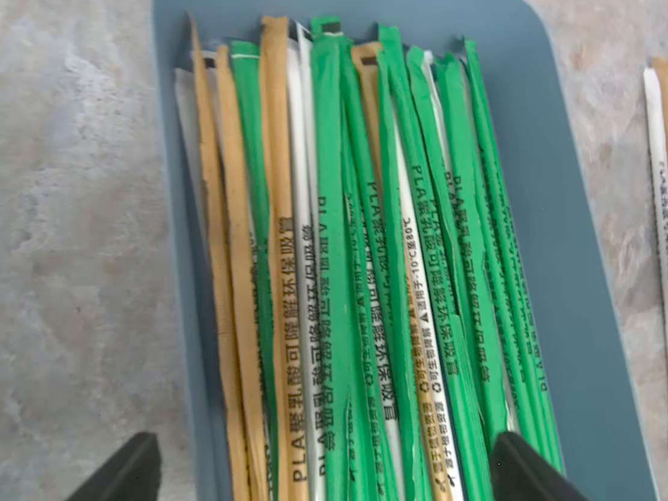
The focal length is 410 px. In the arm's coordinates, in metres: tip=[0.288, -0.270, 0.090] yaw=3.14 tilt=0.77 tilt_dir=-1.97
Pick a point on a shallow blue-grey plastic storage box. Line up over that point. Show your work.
Shallow blue-grey plastic storage box: at (539, 165)
Spot straight below the gripper: (276, 401)
Error right in the picture: about 0.131 m
Error up in the picture: about 0.097 m
Picture right, in the arm's axes = (cos(yaw), sin(yaw)) = (cos(3.14), sin(3.14)) = (-1.000, 0.002)
Picture up, in the arm's axes = (-sin(yaw), cos(yaw)) = (-0.002, -1.000)
Move = error right * picture right + error up * picture up = 0.131 * (-1.000, 0.002) + 0.097 * (-0.002, -1.000) = (-0.131, -0.097) m
New position = tip + move = (0.288, -0.270) + (-0.131, -0.097) = (0.157, -0.367) m
Length of the move = sqrt((-0.131)^2 + (-0.097)^2) = 0.163 m
Already lined up (within 0.02 m)? 0.163 >= 0.02, so no
